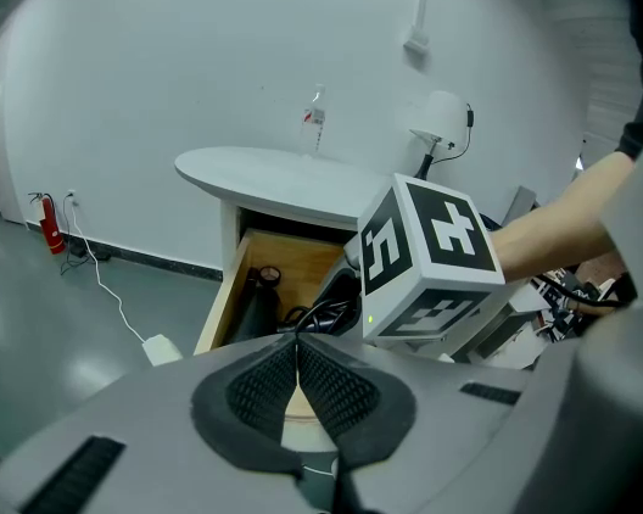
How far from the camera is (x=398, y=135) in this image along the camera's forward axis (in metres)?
0.632

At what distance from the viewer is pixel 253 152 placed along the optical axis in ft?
1.384

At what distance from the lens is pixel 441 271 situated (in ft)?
0.241

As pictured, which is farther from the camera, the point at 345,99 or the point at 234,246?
the point at 345,99

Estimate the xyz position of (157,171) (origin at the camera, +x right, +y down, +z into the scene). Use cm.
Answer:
(-71.1, -37.7, 56.9)

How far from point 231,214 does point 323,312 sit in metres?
0.229

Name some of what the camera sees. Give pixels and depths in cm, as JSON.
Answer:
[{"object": "drawer", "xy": [225, 294], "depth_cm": 21.0}]

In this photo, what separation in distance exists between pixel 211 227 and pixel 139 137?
54.3cm

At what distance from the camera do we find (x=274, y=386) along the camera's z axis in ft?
0.278

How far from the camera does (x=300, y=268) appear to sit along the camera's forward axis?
0.413 meters

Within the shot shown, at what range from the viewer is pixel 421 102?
1.837ft

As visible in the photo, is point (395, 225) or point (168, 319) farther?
point (168, 319)

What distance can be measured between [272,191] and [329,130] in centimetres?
58.2

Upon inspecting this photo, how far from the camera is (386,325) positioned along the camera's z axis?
97mm

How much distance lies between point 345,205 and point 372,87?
662mm

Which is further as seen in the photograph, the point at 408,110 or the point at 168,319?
the point at 168,319

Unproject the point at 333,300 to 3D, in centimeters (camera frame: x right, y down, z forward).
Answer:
(1.5, 5.4, 22.7)

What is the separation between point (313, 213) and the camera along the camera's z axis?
6.88 inches
